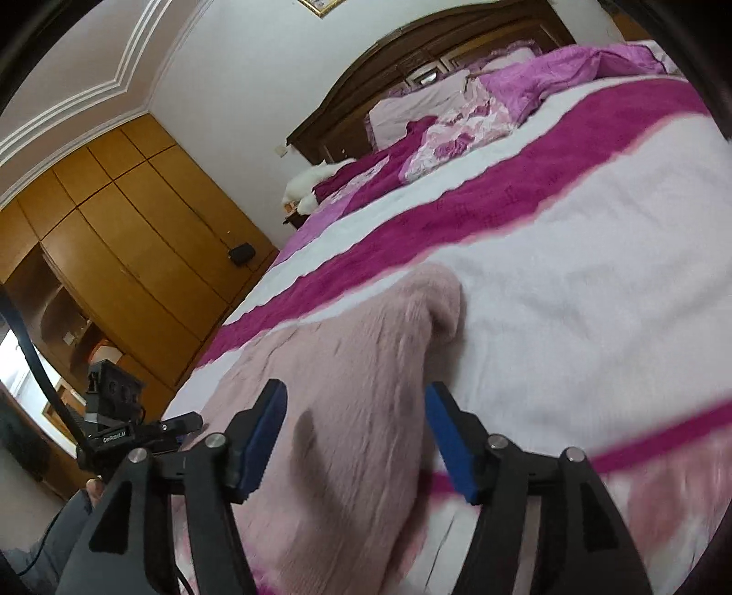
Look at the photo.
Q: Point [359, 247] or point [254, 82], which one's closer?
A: point [359, 247]
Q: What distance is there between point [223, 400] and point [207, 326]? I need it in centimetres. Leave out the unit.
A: 191.1
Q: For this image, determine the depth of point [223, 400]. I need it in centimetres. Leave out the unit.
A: 24.5
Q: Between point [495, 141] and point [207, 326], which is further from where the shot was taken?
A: point [207, 326]
